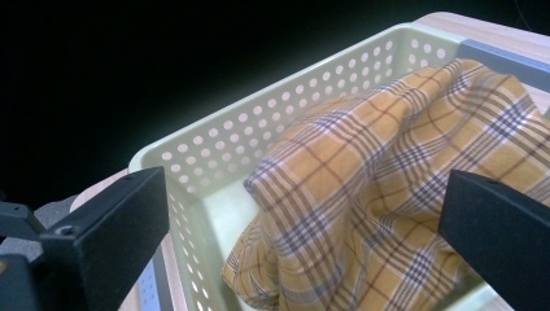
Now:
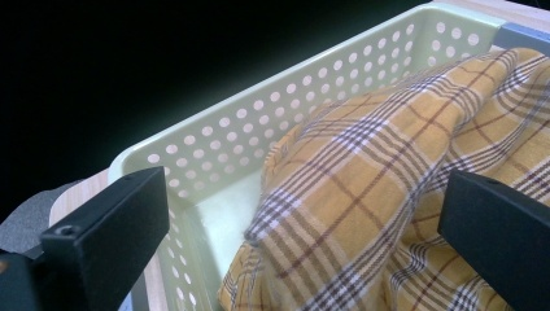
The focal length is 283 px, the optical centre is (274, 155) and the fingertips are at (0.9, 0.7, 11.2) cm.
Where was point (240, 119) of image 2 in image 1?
[242, 123]
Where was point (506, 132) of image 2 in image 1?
[452, 124]
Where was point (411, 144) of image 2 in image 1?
[368, 128]
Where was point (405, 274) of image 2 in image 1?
[374, 238]
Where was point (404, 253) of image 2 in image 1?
[372, 221]
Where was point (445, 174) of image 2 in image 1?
[405, 157]
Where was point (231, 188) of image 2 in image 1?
[234, 185]
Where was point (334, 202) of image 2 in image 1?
[307, 164]
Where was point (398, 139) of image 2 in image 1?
[358, 124]
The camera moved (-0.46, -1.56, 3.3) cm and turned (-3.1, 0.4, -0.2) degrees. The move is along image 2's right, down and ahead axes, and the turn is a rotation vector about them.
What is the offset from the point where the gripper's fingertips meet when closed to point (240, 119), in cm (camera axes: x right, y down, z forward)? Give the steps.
Match in image 1: (242, 123)
Lens distortion: small
With the camera's turn undone = (242, 123) rotated by (3.1, -0.4, 0.2) degrees = (240, 107)
Shift in y = 107 − 119 = -12 px
Pixels from centre = 107 − 155 = -48 px
Depth = (focal length × move down − pixels from centre × move ahead) ÷ shift = (283 × (-1.56) − (-48) × 3.3) ÷ (-12) = (-441.48 − (-158.4)) ÷ (-12) = -283.08 ÷ (-12) = 23.6 cm
Right of the camera = (x − centre x) × depth ÷ focal length = (240 − 274) × 23.6 ÷ 283 = -2.8 cm
Down from the camera = (y − centre y) × depth ÷ focal length = (119 − 155) × 23.6 ÷ 283 = -3.0 cm
From the fingertips = (right, down, depth) − fingertips = (-2.8, -3.0, 23.6) − (0.9, 0.7, 11.2) = (-3.7, -3.7, 12.4) cm
Would closing now pinch that exact spot? no
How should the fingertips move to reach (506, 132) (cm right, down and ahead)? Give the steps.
Match in image 1: (452, 124)
Lens distortion: small
With the camera's turn undone = (452, 124) rotated by (3.1, -0.4, 0.2) degrees = (451, 109)
Shift in x = 451 − 506 = -55 px
Pixels from centre = 451 − 274 = 177 px
Depth = (focal length × move right − pixels from centre × move ahead) ÷ shift = (283 × (-0.46) − 177 × 3.3) ÷ (-55) = (-130.18 − 584.1) ÷ (-55) = -714.28 ÷ (-55) = 13.0 cm
Right of the camera ≈ 10.8 cm
Down from the camera ≈ -1.0 cm
From the fingertips = (right, down, depth) − fingertips = (10.8, -1.0, 13.0) − (0.9, 0.7, 11.2) = (9.9, -1.7, 1.8) cm
Would closing now pinch that exact spot? no
